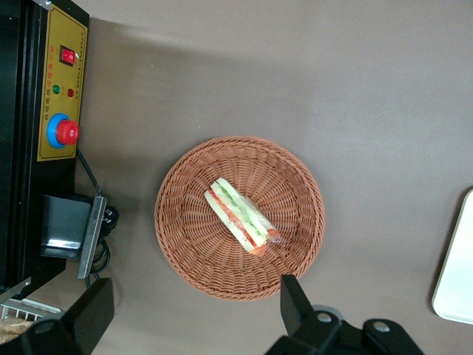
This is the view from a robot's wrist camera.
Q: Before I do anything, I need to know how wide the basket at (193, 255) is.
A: 29.1 cm
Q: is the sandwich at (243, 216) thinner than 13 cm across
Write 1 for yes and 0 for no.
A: 1
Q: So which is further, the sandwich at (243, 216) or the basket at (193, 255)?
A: The basket
